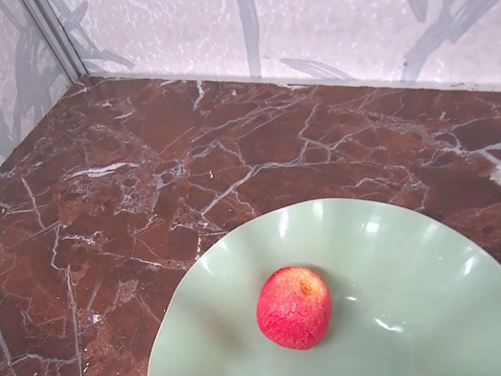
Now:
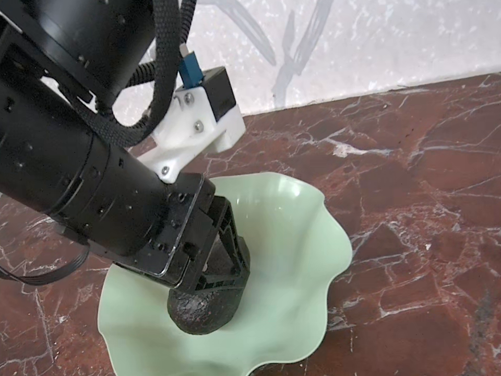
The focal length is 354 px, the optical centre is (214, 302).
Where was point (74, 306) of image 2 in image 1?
[113, 305]
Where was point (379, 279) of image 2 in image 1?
out of view
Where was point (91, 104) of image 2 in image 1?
moved
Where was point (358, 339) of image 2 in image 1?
out of view
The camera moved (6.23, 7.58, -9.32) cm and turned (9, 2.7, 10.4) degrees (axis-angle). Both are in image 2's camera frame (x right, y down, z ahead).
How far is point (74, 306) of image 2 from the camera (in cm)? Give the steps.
Same point in image 1: (113, 305)
Lens distortion: small
Without the rotation = (113, 305) rotated by (-9, -2.7, -10.4) degrees = (100, 382)
Disparity in y = 382 − 306 = 76 px
Pixels from centre = 382 − 302 = 80 px
Depth = (focal length × move down − pixels from centre × move ahead) / disparity = (354 × 7.58 − 80 × (-9.32)) / 76 = (2683.32 − (-745.6)) / 76 = 3428.92 / 76 = 45.1 cm
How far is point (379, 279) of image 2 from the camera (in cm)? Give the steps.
Same point in image 1: out of view, so can't triangulate
Estimated depth ≈ 31.3 cm
